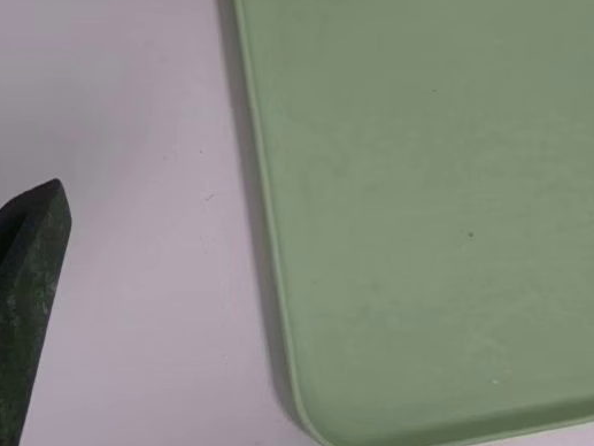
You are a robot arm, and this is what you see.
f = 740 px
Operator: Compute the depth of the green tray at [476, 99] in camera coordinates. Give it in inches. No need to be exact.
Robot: Roughly 13 inches.
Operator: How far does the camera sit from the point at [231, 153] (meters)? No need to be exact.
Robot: Roughly 0.32 meters.
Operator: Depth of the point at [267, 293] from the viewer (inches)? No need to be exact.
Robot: Roughly 13 inches.
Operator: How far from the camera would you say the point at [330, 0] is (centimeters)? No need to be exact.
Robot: Roughly 33 centimeters.
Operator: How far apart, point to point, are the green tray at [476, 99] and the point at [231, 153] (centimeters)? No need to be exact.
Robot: Roughly 11 centimeters.
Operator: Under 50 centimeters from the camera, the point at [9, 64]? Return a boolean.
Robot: True
